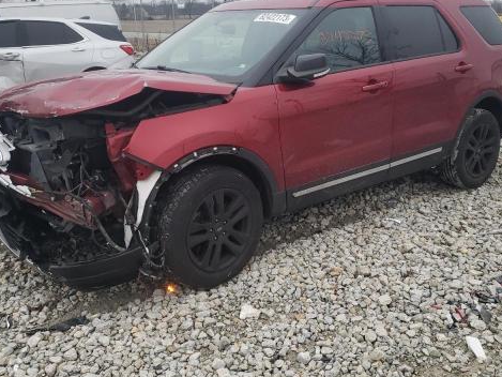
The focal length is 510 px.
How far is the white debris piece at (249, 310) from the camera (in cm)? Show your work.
Edges: (239, 313), (260, 313)
Actual size: about 13.3 cm
Apparent size = 260 - 239 = 21 px
Depth = focal length * actual size / apparent size = 510 * 13.3 / 21 = 323.0 cm
